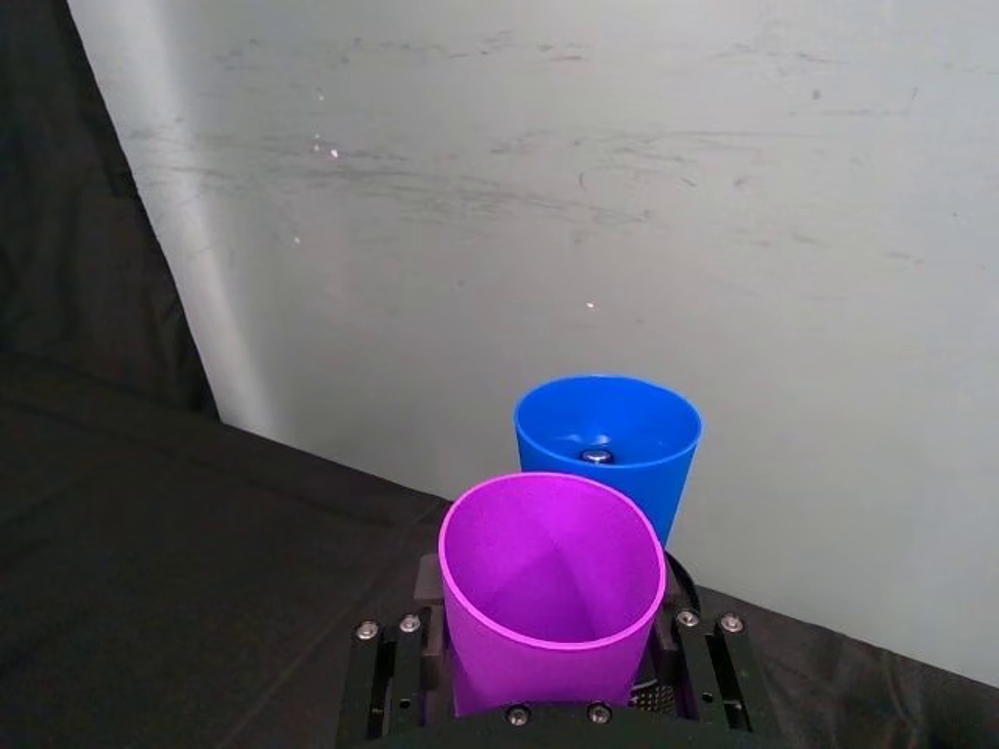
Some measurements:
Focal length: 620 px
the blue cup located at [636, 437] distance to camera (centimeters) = 23.0
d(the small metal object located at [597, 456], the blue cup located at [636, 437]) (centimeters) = 1.9
